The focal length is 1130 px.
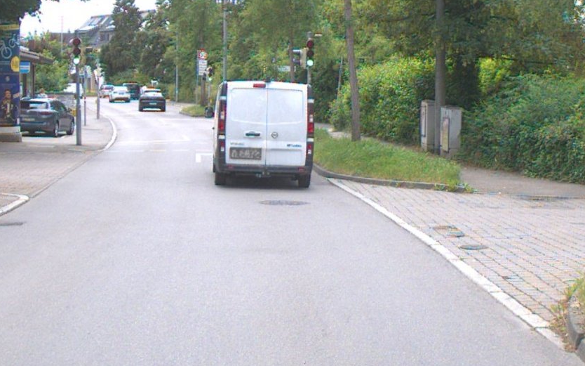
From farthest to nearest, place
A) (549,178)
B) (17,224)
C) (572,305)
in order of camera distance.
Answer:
1. (549,178)
2. (17,224)
3. (572,305)

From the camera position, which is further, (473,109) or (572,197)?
(473,109)

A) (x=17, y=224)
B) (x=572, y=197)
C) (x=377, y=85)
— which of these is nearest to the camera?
(x=17, y=224)

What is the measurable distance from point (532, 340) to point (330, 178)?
16.2 metres

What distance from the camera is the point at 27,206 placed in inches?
690

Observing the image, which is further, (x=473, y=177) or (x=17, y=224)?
(x=473, y=177)

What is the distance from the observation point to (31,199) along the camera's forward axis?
18.3 meters

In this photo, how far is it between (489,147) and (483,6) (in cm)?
668

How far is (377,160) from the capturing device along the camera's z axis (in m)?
23.5

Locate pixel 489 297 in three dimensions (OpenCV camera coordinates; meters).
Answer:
(1.66, 0.91, 9.53)

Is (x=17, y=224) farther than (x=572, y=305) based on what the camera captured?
Yes

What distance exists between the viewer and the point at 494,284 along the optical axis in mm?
10000

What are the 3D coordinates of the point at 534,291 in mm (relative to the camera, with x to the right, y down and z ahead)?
(2066, 879, 9690)

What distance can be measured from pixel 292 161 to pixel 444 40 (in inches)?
441

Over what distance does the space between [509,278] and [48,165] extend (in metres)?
18.2

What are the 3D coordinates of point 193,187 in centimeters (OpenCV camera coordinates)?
(-179, 7, 2043)

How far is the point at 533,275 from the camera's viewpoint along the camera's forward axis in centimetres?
1065

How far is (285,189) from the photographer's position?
20682 mm

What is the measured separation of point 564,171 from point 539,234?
1002 centimetres

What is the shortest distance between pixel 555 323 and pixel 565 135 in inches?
617

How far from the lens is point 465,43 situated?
30097 mm

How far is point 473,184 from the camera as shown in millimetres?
21673

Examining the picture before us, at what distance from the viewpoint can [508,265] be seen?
11.3 meters
